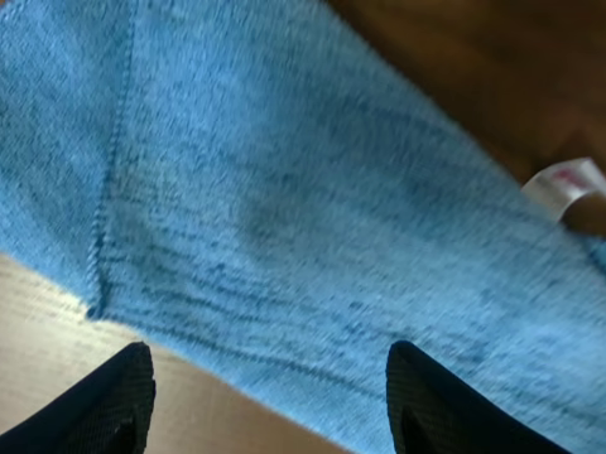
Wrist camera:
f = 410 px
With the camera held level facing south, which way from centre lies the cloth seen at (182,146), east or west? east
A hand reaching in from which edge of the photo is more likely to knock the small white tag seen at (568,180), right or left? right
